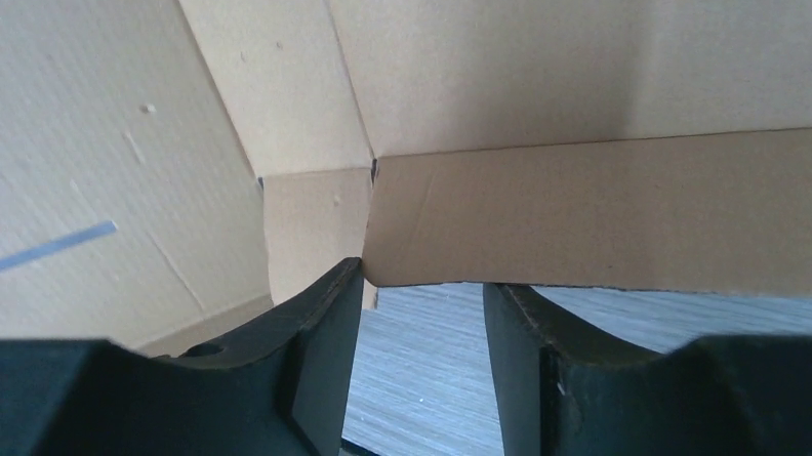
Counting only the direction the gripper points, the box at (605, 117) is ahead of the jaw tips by 3 cm.
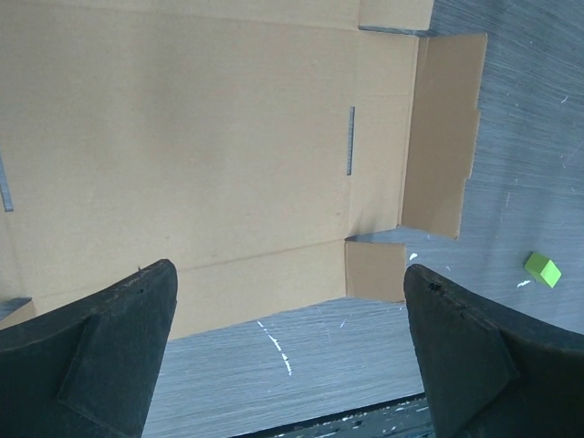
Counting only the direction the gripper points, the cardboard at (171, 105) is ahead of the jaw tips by 15 cm.
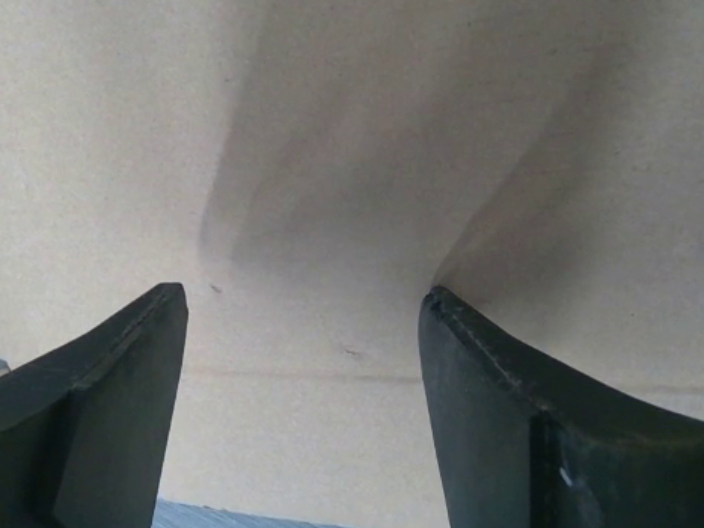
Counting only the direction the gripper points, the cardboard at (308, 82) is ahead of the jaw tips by 2 cm.
